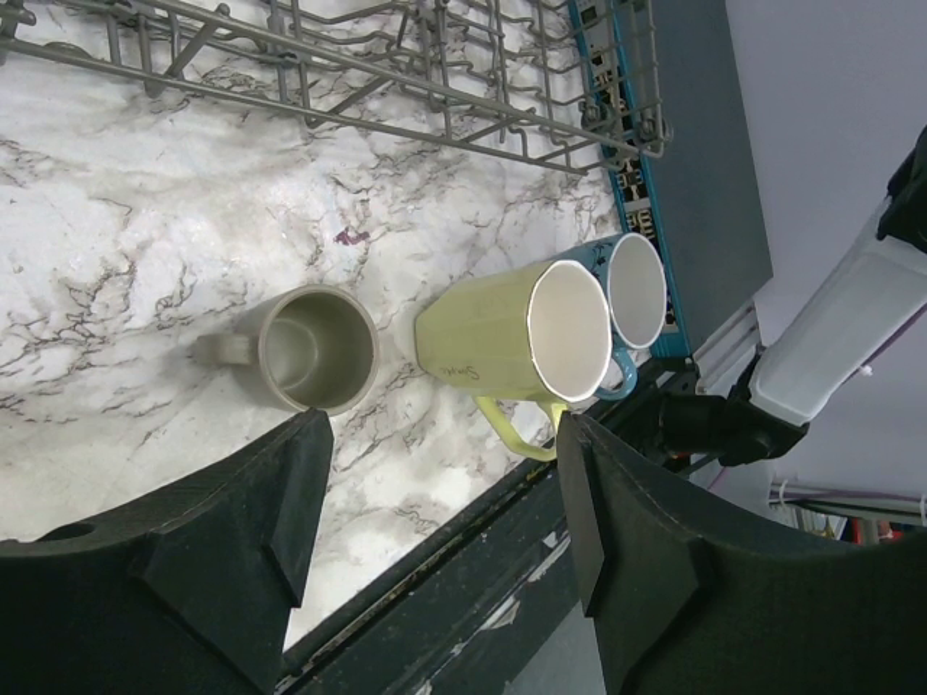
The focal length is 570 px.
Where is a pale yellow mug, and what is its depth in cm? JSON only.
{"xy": [523, 333], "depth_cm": 30.4}
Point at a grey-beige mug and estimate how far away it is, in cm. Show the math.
Location: (304, 351)
Edge pixels: (245, 386), (372, 322)
Apparent size = sqrt((372 - 245)^2 + (386 - 322)^2) = 142 px
Real size ≈ 8.0 cm
Depth = focal length * real size / apparent size = 570 * 8.0 / 142 = 32.1 cm
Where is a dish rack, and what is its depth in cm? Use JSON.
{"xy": [510, 80], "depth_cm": 47.4}
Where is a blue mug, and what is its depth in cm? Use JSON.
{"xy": [626, 264], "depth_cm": 42.2}
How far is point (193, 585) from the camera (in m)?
0.07
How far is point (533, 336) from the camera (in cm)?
37.5
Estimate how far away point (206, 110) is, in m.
0.30
